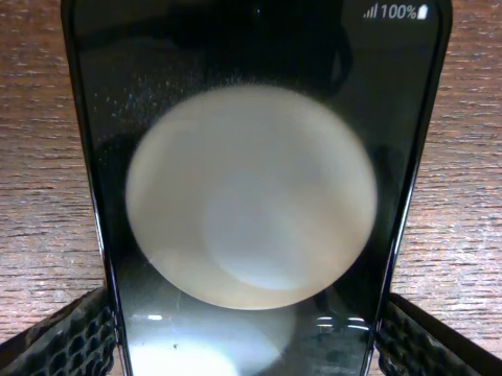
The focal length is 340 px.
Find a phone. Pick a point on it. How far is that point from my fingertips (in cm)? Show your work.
Where the fingertips would meet: at (250, 308), depth: about 9.5 cm
Phone: at (351, 52), depth: about 6.4 cm
Forward = object depth - fingertip depth = 6.4 - 9.5 = -3.1 cm
Right of the fingertips: about 2.0 cm
Down from the fingertips: about -6.0 cm
Total distance = sqrt(forward^2 + right^2 + down^2) = sqrt((-3.1)^2 + 2.0^2 + (-6.0)^2) = 7.0 cm
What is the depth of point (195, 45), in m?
0.064
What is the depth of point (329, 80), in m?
0.066
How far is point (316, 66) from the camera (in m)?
0.065
